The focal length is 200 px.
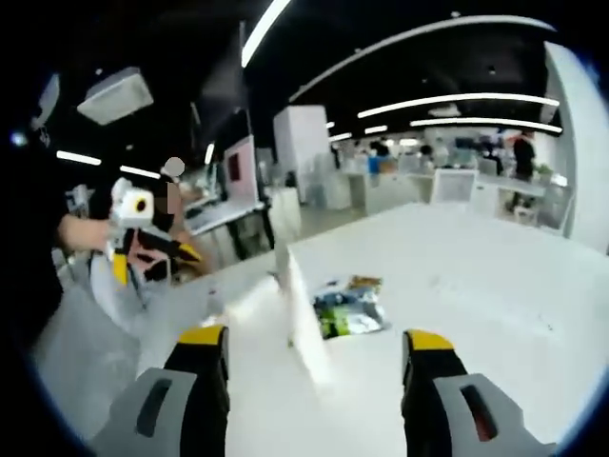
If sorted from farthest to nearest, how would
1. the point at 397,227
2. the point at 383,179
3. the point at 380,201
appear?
1. the point at 380,201
2. the point at 383,179
3. the point at 397,227

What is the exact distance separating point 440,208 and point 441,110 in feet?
13.287

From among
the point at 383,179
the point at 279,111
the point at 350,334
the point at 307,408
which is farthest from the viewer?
the point at 279,111

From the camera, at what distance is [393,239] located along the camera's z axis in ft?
1.893

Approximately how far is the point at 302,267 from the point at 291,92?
4.337 metres

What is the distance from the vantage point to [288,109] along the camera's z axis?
12.444ft

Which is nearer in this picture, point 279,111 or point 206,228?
point 206,228

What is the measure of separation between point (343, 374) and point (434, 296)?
216mm

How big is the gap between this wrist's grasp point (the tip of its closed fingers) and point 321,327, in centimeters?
18.8

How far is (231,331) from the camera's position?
304 mm

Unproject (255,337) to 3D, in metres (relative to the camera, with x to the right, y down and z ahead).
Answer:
(-0.100, 0.161, 0.290)

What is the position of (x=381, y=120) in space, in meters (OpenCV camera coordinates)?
(1.513, -2.784, 4.017)

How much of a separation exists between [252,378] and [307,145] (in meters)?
4.558

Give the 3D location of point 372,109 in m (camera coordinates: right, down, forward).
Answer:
(1.312, -3.056, 3.940)

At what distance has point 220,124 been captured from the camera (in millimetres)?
559

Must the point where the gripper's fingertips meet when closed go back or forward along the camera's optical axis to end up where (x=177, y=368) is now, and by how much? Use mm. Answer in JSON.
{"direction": "back", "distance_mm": 74}

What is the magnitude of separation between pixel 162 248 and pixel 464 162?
4.688 m

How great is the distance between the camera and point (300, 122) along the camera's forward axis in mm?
3995

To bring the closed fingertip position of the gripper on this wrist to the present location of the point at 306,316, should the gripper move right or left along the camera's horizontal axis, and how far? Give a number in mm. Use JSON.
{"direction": "left", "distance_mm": 20}

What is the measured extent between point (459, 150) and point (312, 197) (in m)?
3.431

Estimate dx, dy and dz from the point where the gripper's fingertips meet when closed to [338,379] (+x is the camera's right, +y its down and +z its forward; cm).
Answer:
(1.5, 11.9, 7.7)

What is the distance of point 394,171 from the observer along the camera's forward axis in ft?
9.026

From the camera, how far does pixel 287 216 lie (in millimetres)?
2265

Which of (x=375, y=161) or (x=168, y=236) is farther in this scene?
(x=375, y=161)

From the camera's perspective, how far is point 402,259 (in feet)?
1.504

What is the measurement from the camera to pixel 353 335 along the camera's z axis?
0.272 meters
